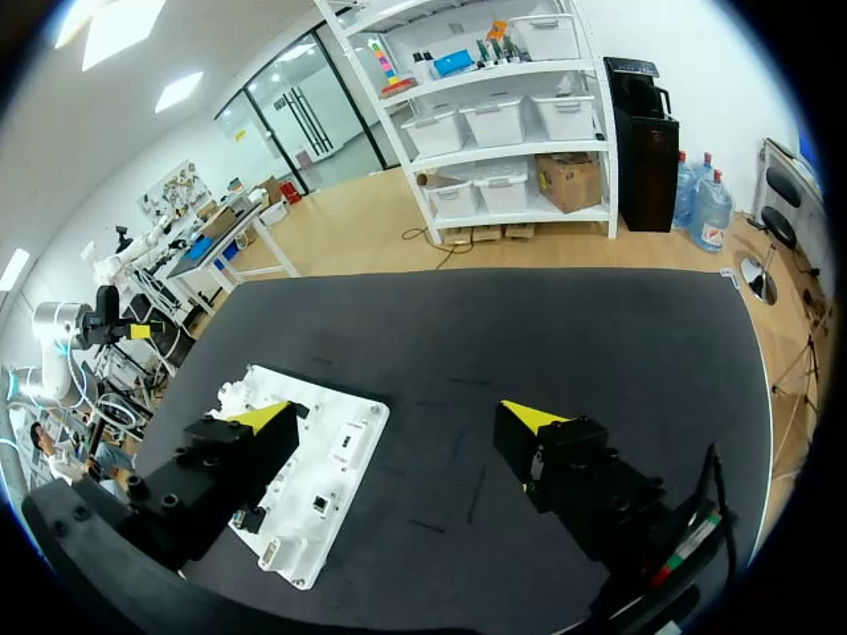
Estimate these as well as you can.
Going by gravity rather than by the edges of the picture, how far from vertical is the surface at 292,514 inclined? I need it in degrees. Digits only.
89

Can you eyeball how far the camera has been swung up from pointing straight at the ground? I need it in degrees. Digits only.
45

